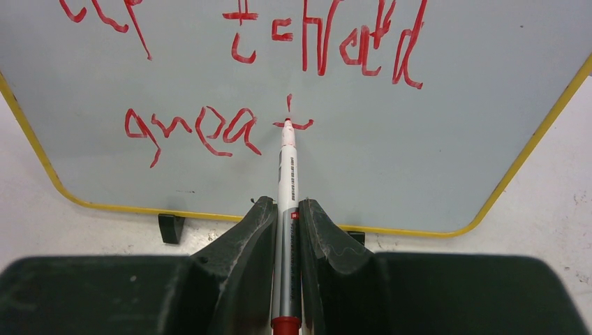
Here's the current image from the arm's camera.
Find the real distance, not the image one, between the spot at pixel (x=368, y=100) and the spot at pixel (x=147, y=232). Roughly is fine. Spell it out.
twenty-two centimetres
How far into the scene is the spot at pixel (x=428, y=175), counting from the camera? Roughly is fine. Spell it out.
twenty-two centimetres
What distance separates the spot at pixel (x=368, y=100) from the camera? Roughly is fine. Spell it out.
nineteen centimetres
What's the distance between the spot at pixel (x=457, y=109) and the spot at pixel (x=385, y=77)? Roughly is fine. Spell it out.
five centimetres
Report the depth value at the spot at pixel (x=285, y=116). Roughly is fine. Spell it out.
twenty centimetres
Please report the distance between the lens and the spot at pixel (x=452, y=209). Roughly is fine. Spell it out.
twenty-five centimetres
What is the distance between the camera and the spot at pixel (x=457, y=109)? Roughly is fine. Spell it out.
nineteen centimetres
